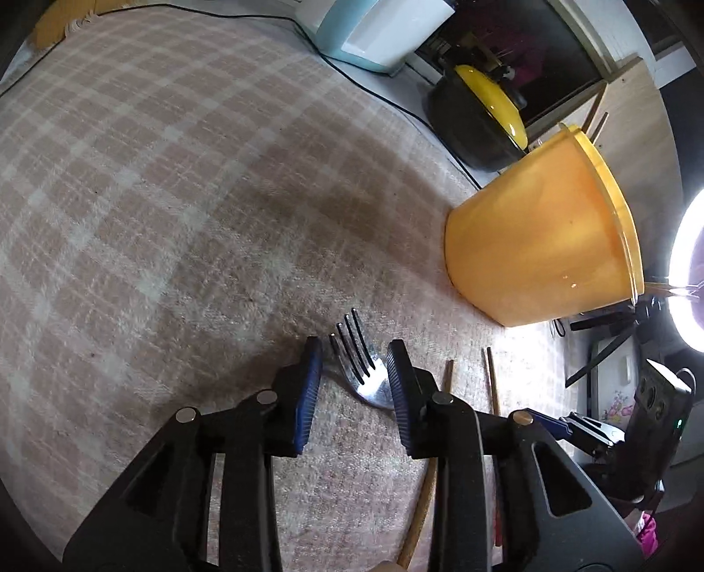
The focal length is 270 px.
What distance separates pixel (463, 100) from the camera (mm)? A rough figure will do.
approx. 240 millimetres
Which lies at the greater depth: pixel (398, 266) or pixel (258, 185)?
pixel (398, 266)
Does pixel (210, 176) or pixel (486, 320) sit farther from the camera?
pixel (486, 320)
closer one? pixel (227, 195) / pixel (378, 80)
pixel (227, 195)
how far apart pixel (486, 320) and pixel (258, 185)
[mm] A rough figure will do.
approx. 205 millimetres
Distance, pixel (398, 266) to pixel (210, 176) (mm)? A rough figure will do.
approx. 125 millimetres
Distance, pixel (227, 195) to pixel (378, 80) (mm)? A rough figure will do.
approx. 270 millimetres
